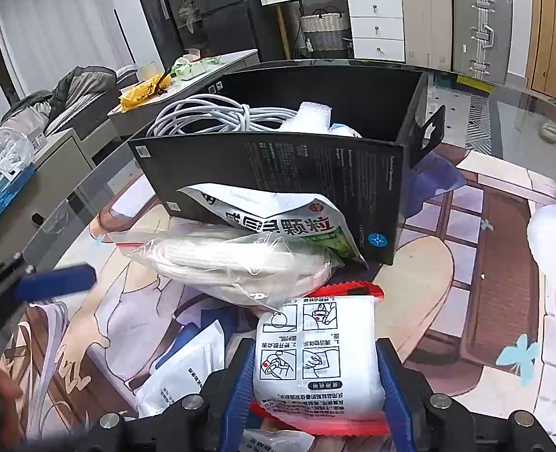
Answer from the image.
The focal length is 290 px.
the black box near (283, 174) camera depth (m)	0.141
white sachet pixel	(318, 357)
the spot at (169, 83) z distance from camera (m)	1.112
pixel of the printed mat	(482, 240)
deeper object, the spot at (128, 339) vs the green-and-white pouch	spot at (128, 339)
